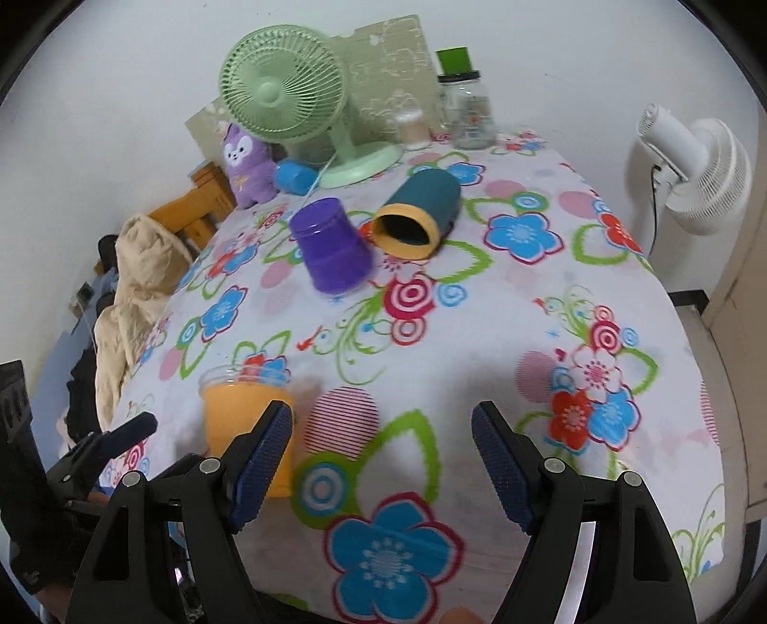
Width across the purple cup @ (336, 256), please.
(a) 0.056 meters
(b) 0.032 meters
a

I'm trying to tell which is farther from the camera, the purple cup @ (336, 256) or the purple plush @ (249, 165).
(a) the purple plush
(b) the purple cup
a

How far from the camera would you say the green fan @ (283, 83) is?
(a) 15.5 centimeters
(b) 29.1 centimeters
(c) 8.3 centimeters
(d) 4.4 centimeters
b

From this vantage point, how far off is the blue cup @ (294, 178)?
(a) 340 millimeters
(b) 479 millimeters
b

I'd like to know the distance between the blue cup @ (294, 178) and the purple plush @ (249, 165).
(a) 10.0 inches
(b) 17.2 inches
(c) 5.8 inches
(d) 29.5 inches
c

